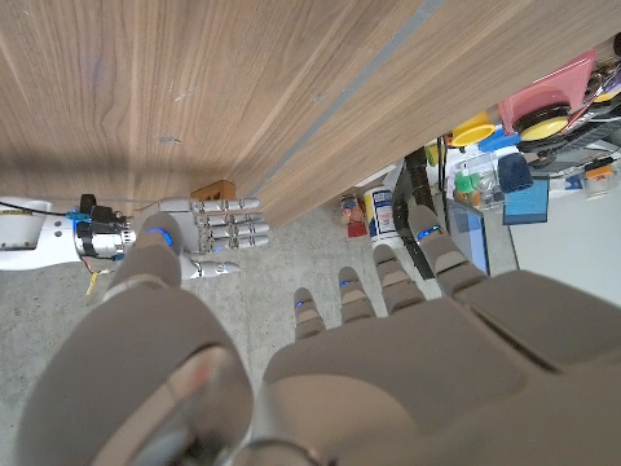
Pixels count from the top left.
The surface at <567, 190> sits 1.71 metres from the camera.
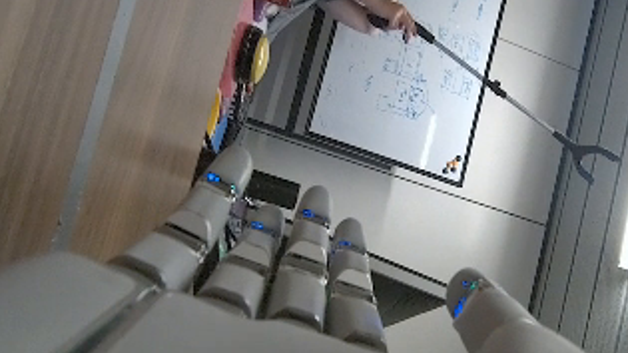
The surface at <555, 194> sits 2.32 metres from the camera.
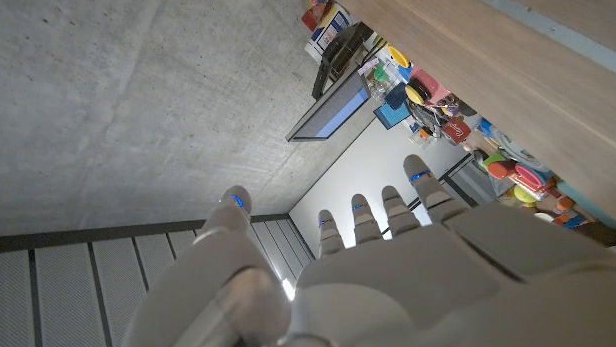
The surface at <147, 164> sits 1.12 metres from the camera.
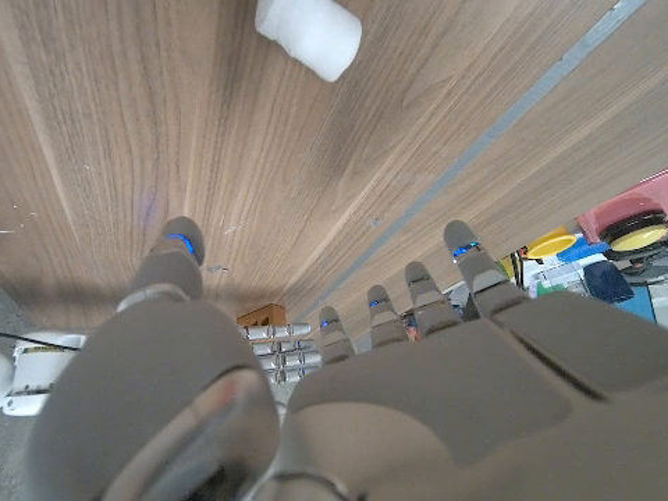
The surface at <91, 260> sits 0.35 metres from the camera.
